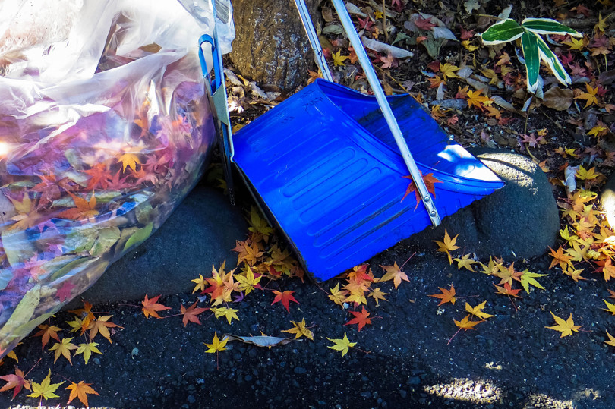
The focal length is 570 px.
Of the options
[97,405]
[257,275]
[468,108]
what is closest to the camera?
[97,405]

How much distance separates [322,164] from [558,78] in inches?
52.8

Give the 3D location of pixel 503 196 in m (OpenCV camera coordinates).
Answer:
(0.81, -0.03, 2.38)

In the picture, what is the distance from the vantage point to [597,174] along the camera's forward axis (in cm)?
269

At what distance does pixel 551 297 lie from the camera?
7.40 ft

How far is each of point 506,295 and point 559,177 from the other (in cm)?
79

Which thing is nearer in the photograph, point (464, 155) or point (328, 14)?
point (464, 155)

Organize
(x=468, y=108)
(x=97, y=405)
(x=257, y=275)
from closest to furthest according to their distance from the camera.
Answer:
(x=97, y=405)
(x=257, y=275)
(x=468, y=108)

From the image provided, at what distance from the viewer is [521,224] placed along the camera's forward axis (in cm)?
236

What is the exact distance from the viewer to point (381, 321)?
7.00 feet

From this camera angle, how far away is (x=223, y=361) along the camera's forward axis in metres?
1.99

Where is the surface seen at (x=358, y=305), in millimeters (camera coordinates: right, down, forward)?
(194, 382, 2165)

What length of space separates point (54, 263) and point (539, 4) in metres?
2.81

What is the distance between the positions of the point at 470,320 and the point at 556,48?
173cm

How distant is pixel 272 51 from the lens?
261 centimetres

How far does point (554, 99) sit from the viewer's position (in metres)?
2.93

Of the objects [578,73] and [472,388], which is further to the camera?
[578,73]

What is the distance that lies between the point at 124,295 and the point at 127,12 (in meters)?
1.03

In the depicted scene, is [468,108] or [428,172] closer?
[428,172]

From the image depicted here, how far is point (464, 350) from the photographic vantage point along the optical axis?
6.81 feet

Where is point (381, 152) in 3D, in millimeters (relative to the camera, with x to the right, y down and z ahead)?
(264, -186, 2052)

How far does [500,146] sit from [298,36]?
3.67 feet

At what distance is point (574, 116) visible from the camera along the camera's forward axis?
2.92 meters
